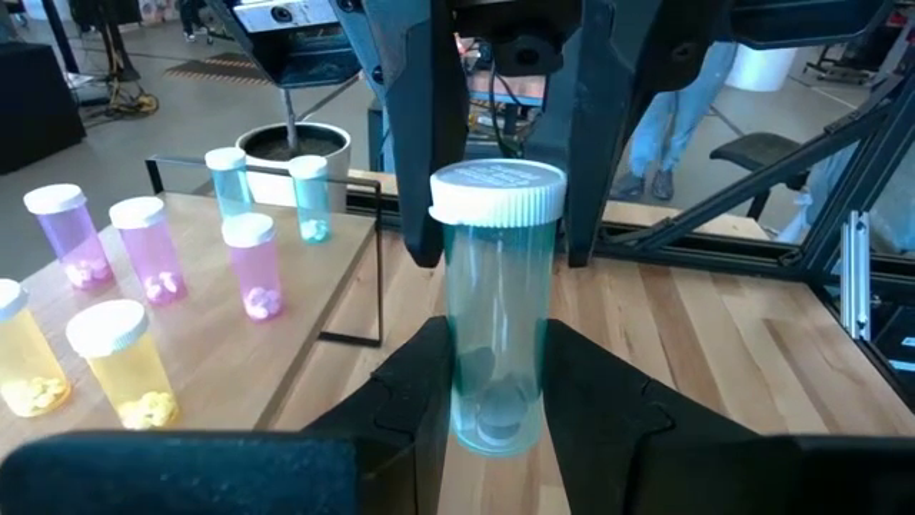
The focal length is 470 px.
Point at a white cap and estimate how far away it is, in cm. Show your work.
Location: (493, 193)
Edges: (432, 193), (564, 193)
Apparent size = 564 - 432 = 132 px
Actual size ~ 2.5 cm
Distance from the camera = focal length * actual size / apparent size = 470 * 2.5 / 132 = 8.9 cm
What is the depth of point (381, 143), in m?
1.840
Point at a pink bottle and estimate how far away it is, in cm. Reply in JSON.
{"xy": [137, 213], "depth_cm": 26.1}
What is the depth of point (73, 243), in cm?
28.3
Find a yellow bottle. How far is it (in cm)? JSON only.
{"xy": [109, 338], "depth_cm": 18.2}
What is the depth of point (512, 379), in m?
0.099
